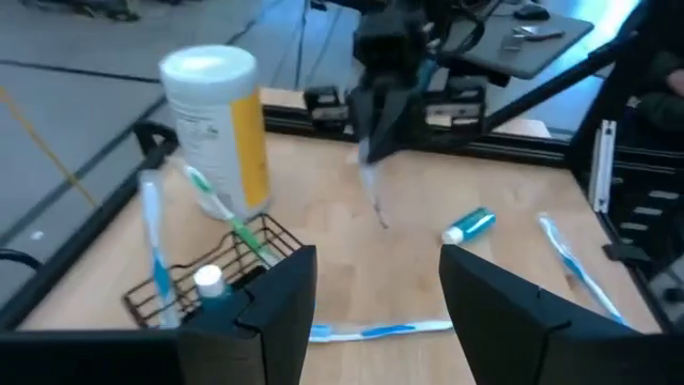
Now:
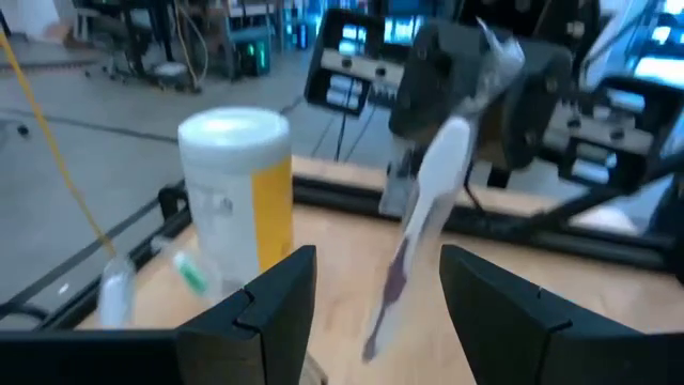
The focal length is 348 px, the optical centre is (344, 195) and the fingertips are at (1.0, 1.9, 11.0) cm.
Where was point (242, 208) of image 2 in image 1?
[225, 132]
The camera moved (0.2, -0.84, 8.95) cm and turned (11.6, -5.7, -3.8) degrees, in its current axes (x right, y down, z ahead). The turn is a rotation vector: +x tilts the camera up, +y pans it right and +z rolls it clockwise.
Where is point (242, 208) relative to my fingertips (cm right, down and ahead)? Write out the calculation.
Match in image 1: (225, 132)
Lens distortion: small
Without the rotation = (225, 132) rotated by (-11.6, 5.7, 3.8) degrees = (266, 198)
Parallax in x = 266 - 242 = 24 px
Pixels from centre = 266 - 344 = -78 px
Depth = (focal length * move right - pixels from centre * move ahead) / parallax = (348 * 0.2 - (-78) * 8.95) / 24 = (69.6 - (-698.1)) / 24 = 767.7 / 24 = 32.0 cm
Right of the camera: about -9.5 cm
Down from the camera: about 1.1 cm
Offset = (right, down, depth) - fingertips = (-9.5, 1.1, 32.0) - (1.0, 1.9, 11.0) = (-10.5, -0.8, 21.0) cm
Between the fingers? no
